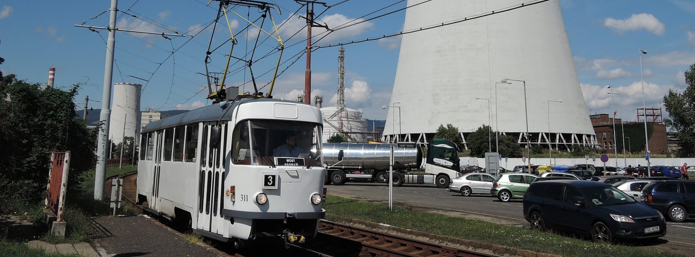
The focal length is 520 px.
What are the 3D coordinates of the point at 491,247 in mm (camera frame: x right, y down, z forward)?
(3118, 2585, 11326)

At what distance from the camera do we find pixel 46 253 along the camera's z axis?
355 inches

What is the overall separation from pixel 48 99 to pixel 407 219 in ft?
36.6

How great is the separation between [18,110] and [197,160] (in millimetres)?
5724

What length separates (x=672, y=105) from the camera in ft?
217

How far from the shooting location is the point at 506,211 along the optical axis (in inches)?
830

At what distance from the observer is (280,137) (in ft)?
31.0

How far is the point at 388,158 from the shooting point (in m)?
38.9

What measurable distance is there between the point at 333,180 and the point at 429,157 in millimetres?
7883

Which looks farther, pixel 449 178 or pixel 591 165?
pixel 591 165

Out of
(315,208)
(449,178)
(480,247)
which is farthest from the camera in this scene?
(449,178)

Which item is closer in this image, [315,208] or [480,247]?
[315,208]

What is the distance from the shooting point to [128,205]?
1903cm

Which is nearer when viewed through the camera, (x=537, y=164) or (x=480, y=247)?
(x=480, y=247)

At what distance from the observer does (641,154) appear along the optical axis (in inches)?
2943

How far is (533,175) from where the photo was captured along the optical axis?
27.1 m

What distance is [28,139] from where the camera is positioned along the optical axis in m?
14.5

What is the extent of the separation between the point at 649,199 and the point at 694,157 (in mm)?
55095

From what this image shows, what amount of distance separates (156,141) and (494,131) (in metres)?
63.6

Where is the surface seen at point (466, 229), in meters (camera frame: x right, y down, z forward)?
(3.16, 2.67, 13.83)

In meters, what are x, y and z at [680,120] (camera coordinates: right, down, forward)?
(41.81, -1.00, 65.85)

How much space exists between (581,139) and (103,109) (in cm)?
7611

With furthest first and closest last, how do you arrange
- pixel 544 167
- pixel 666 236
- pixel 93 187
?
pixel 544 167, pixel 93 187, pixel 666 236
